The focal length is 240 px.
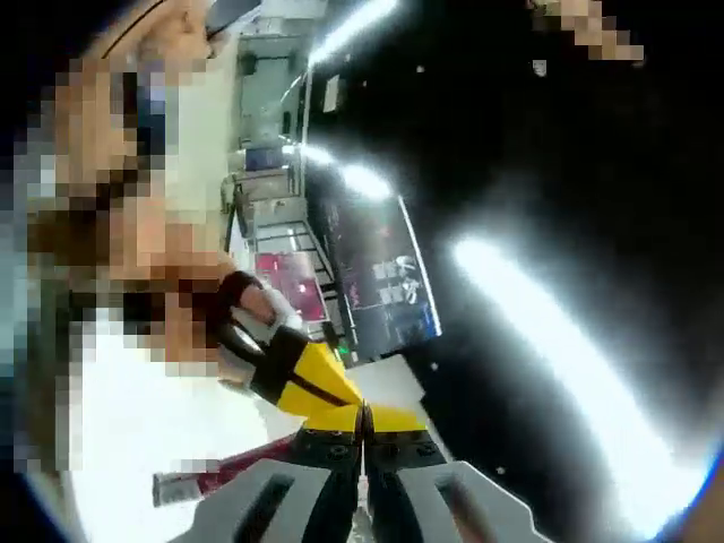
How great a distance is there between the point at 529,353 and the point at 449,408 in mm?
1351

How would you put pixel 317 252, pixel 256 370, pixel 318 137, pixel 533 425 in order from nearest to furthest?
pixel 256 370 → pixel 533 425 → pixel 318 137 → pixel 317 252

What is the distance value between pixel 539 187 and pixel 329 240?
5.197 ft

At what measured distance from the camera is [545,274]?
1.378 metres

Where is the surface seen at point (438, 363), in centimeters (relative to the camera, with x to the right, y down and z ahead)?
(90.1, 85.5, 271.4)

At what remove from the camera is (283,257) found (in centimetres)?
88.5

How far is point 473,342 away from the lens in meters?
2.187

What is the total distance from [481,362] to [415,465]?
242.5cm

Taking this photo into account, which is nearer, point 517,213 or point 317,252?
point 517,213

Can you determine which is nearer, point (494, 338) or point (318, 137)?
point (494, 338)

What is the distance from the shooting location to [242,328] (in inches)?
5.04

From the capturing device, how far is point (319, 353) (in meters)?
0.124

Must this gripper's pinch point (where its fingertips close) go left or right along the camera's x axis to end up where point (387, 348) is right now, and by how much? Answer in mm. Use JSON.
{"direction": "right", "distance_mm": 68}

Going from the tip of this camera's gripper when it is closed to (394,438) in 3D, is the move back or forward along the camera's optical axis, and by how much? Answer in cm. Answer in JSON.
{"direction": "back", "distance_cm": 5.2}

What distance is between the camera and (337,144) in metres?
4.013

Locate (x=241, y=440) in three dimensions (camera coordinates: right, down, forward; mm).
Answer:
(-379, 459, 569)

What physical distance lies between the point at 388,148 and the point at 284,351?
3.334m

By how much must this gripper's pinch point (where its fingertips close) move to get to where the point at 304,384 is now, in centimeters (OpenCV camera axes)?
(-4.4, -0.5, -0.5)

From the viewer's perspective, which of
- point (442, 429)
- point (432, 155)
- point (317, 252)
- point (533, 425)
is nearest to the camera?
point (533, 425)

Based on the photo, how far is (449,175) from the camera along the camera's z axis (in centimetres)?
205.7

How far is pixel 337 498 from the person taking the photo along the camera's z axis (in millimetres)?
48

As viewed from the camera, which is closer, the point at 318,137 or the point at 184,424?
the point at 184,424

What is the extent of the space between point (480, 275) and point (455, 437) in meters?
2.074

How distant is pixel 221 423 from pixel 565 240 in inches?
79.15

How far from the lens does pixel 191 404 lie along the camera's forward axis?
330 mm

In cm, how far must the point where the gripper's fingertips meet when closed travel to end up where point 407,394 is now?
314.2

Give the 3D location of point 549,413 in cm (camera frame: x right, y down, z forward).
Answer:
(156.0, 101.4, 136.8)
